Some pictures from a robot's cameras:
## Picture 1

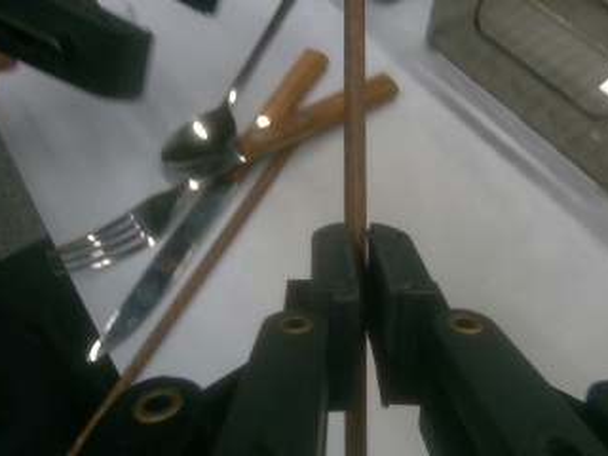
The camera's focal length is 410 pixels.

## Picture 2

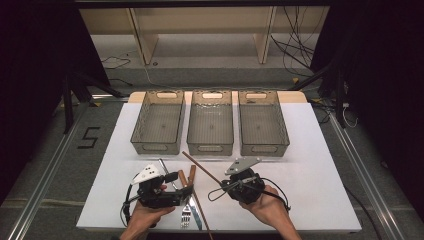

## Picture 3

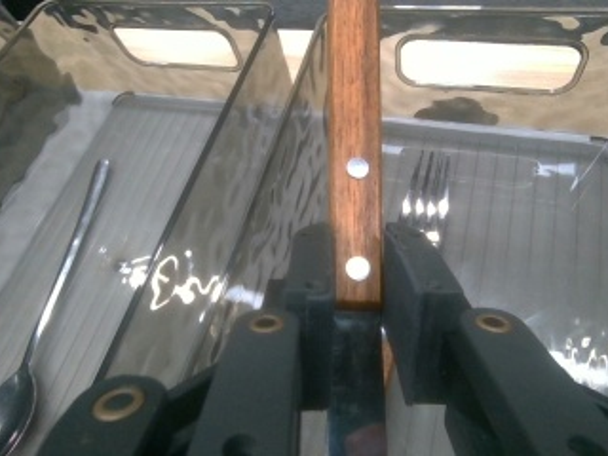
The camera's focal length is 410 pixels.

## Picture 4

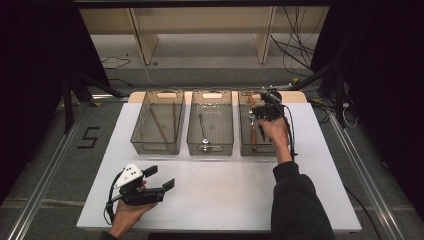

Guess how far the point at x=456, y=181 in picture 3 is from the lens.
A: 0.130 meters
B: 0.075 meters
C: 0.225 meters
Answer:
C: 0.225 meters
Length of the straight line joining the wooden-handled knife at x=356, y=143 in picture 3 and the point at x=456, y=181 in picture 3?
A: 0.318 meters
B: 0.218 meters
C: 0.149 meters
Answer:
C: 0.149 meters
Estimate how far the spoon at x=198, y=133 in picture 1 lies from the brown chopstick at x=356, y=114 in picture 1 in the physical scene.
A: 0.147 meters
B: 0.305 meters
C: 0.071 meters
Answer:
A: 0.147 meters
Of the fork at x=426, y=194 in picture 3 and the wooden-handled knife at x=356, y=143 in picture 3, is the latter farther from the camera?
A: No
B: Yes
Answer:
A: No
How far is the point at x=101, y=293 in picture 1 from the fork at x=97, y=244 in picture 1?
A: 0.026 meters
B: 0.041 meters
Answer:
A: 0.026 meters
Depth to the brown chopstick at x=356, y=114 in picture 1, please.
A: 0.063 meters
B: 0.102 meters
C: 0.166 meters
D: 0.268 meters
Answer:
B: 0.102 meters
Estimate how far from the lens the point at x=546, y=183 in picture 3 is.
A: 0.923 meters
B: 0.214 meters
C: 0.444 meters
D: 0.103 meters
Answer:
B: 0.214 meters
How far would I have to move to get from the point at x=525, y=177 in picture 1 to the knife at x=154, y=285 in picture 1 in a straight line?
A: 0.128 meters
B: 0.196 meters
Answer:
B: 0.196 meters
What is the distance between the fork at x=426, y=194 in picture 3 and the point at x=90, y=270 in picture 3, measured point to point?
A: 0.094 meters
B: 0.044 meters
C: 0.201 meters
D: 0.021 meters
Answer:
C: 0.201 meters
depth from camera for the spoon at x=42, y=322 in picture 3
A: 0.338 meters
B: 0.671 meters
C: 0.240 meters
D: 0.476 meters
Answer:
C: 0.240 meters
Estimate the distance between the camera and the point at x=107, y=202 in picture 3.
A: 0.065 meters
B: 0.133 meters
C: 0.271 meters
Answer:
C: 0.271 meters
